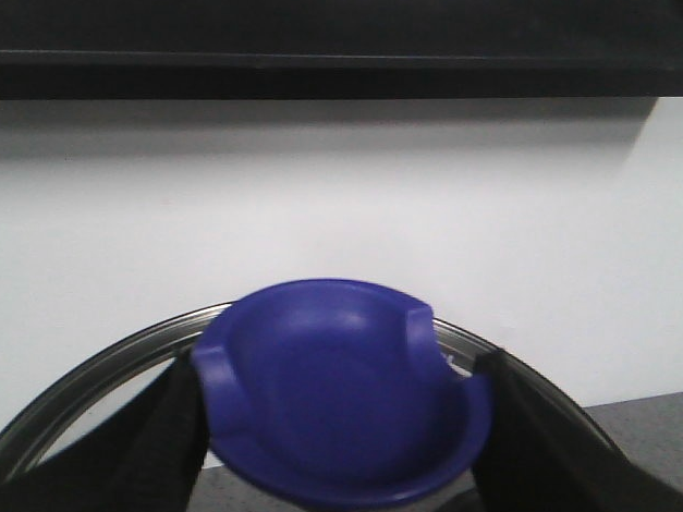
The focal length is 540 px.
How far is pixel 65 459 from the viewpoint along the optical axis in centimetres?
7.1

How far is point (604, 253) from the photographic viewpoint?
44.6 cm

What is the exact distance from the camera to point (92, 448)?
0.073 meters

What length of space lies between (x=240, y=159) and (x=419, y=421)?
0.266 metres

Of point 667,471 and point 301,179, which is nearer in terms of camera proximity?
point 301,179

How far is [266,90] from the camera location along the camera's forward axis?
0.886 ft

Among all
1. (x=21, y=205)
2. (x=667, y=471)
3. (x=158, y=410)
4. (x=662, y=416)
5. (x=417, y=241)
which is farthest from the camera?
(x=662, y=416)

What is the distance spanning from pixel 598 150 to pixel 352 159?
19.3cm

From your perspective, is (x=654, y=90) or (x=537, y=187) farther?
(x=537, y=187)

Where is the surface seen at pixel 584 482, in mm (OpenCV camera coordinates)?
(31, 29, 71)

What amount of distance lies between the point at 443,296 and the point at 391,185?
0.347 ft

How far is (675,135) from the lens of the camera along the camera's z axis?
1.368ft

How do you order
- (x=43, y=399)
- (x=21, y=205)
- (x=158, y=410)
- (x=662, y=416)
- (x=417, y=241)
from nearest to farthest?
(x=158, y=410) < (x=43, y=399) < (x=21, y=205) < (x=417, y=241) < (x=662, y=416)

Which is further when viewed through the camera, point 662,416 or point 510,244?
point 662,416

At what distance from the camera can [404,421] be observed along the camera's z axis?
110 millimetres

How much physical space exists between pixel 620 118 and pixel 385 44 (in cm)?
21.9

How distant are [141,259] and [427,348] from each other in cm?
28.0

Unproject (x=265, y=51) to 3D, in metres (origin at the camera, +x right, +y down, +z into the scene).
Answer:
(-0.038, -0.102, 0.265)

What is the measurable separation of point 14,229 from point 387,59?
9.55 inches

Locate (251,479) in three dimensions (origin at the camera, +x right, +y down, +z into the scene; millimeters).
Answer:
(-15, 37, 90)

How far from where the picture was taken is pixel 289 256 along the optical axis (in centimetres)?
38.0

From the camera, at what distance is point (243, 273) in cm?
37.7

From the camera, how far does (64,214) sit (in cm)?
33.1
